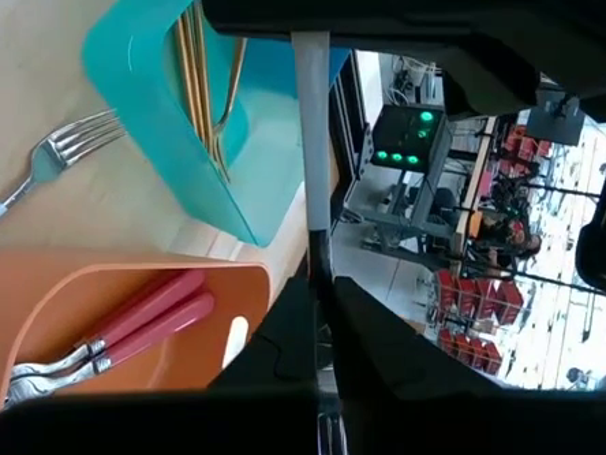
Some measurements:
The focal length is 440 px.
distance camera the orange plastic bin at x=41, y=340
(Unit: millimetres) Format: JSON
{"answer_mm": 246}
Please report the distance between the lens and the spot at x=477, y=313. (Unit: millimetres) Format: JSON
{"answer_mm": 3878}
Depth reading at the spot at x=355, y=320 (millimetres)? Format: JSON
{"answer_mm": 80}
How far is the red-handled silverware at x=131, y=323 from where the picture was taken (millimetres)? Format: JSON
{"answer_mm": 280}
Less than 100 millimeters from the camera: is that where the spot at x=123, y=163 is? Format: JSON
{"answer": false}
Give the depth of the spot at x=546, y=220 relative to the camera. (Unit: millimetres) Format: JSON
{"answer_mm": 3632}
